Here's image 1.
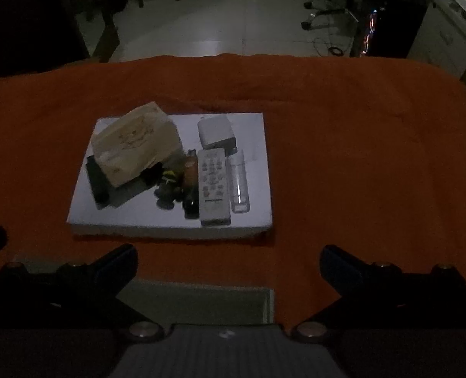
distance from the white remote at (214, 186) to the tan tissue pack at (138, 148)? 5.4 inches
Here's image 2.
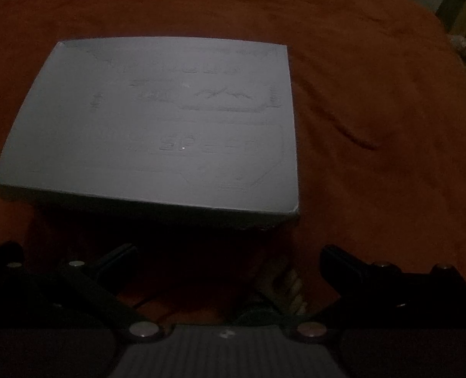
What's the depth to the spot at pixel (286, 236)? 15.3 inches
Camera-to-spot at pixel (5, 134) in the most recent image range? 16.8 inches
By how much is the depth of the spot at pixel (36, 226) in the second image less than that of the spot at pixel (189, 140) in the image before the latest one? 6.4 inches
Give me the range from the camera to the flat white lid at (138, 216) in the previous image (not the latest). 17.8 inches
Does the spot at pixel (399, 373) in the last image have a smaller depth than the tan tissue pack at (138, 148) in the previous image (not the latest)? Yes
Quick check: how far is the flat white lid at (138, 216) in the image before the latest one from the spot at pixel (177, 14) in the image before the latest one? 75.8 inches
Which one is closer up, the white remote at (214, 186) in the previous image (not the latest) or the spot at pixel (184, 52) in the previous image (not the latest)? The white remote at (214, 186) in the previous image (not the latest)
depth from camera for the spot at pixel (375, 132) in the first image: 21.9 inches
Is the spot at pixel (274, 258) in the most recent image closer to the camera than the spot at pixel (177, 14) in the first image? Yes
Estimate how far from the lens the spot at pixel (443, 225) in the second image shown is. 15.8 inches
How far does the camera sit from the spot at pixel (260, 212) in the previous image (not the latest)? 17.6 inches
